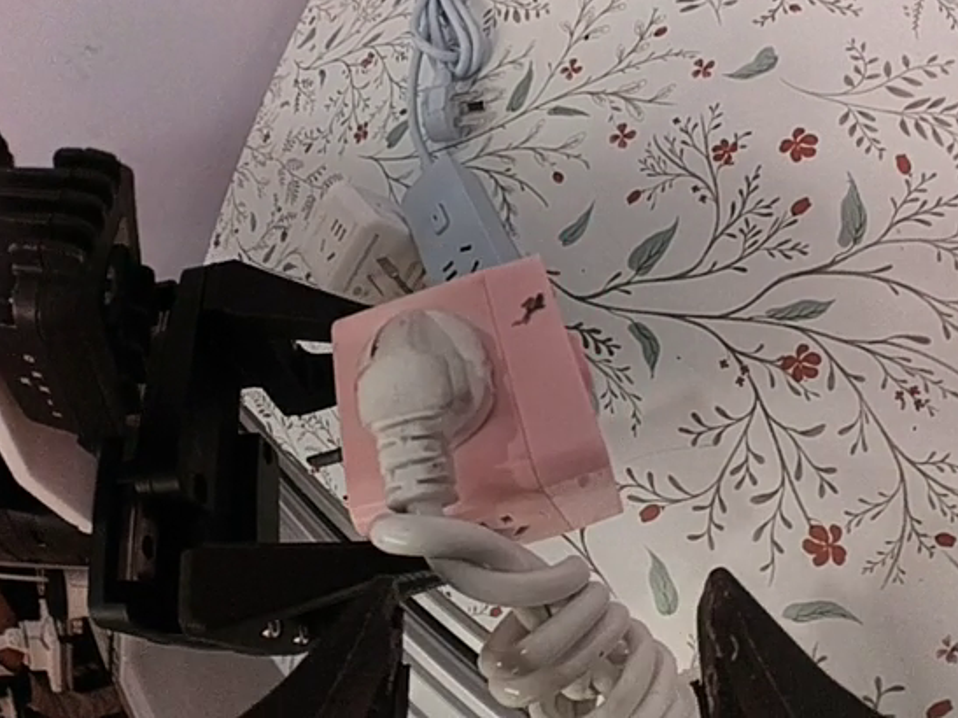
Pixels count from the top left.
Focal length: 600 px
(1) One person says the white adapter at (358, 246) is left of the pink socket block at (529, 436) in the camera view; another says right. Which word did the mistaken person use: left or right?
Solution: Right
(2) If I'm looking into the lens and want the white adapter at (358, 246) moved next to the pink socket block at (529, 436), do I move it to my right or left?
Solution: Left
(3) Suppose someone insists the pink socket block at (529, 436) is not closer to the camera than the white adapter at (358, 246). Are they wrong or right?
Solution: Wrong
